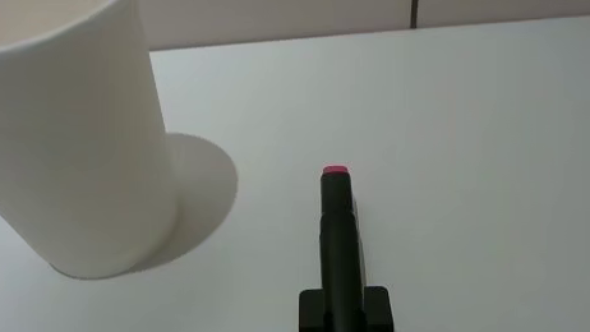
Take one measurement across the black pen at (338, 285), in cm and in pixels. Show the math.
Physical span: about 1.4 cm
Edge pixels: (322, 286), (365, 284)
Apparent span = sqrt((365 - 322)^2 + (286 - 284)^2) = 43 px
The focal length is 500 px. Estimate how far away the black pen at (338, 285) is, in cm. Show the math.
Depth = focal length * physical span / apparent span = 500 * 1.4 / 43 = 16.3 cm
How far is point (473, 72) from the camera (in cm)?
32.4
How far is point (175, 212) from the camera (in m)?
0.236
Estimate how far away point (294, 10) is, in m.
0.355
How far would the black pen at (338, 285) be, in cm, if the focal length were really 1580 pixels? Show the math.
Depth = focal length * physical span / apparent span = 1580 * 1.4 / 43 = 51.4 cm
